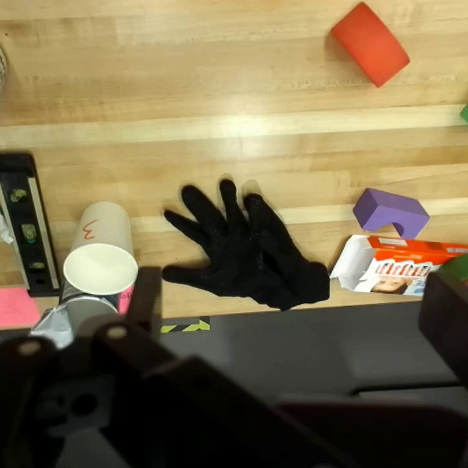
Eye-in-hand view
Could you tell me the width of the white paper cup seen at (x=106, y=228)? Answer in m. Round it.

About 0.07 meters.

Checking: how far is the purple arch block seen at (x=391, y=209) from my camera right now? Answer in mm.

About 569 millimeters.

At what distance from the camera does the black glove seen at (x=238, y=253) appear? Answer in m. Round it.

About 0.59 meters.

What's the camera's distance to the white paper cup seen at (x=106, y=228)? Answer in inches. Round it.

About 20 inches.

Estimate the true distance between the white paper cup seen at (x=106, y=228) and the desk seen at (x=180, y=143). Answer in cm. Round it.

About 12 centimeters.

